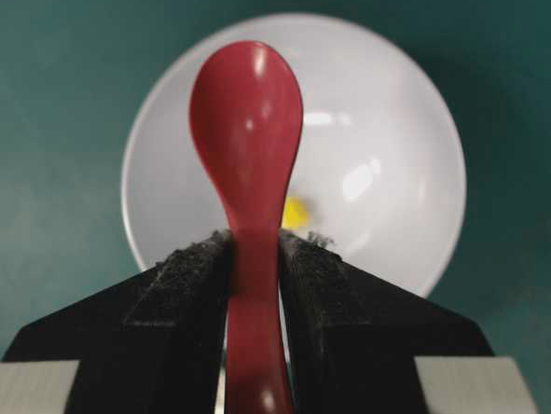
From where this photo was taken, how far away is the surface at [446, 43] (centimeters)? Leave out the unit.
30.4
From where this photo was taken, how far away is the surface at [4, 338] (centimeters)? Leave out the unit.
35.6
From where this photo was taken, how far away is the surface at [29, 249] (centimeters)? Leave out the unit.
35.3
From where this photo was taken, how far away is the surface at [462, 125] (centimeters)? Leave out the unit.
30.3
From where this photo was taken, how far away is the surface at [43, 24] (centimeters)? Leave out the unit.
35.1
From where this photo was taken, how far away is the surface at [414, 395] (centimeters)? Leave out the unit.
7.4
what is distance of the surface at [368, 125] to the camera
(in centimeters) Leave out the unit.
29.1
